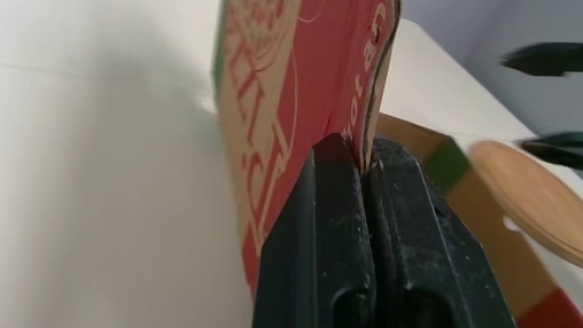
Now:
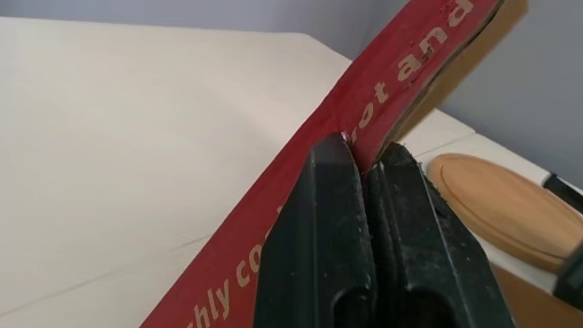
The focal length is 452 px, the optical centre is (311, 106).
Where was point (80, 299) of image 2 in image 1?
[185, 98]
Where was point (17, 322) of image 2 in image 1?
[149, 92]
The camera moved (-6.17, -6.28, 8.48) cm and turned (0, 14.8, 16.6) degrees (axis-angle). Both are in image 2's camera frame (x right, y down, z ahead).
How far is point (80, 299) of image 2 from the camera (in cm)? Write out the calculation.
Match in image 1: (185, 98)
Lens distortion: small
Corrected for the turn = (185, 98) rotated by (0, -14.8, -16.6) degrees = (51, 156)
Shift in y = 156 - 299 = -143 px
Pixels from centre = 156 - 106 = 50 px
Depth = (focal length * move down - pixels from centre * move ahead) / shift = (452 * (-6.28) - 50 * 8.48) / (-143) = (-2838.56 - 424) / (-143) = -3262.56 / (-143) = 22.8 cm
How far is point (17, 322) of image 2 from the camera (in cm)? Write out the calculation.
Match in image 1: (149, 92)
Lens distortion: small
Corrected for the turn = (149, 92) rotated by (0, -14.8, -16.6) degrees = (5, 162)
Shift in y = 162 - 322 = -160 px
Pixels from centre = 162 - 106 = 56 px
Depth = (focal length * move down - pixels from centre * move ahead) / shift = (452 * (-6.28) - 56 * 8.48) / (-160) = (-2838.56 - 474.88) / (-160) = -3313.44 / (-160) = 20.7 cm
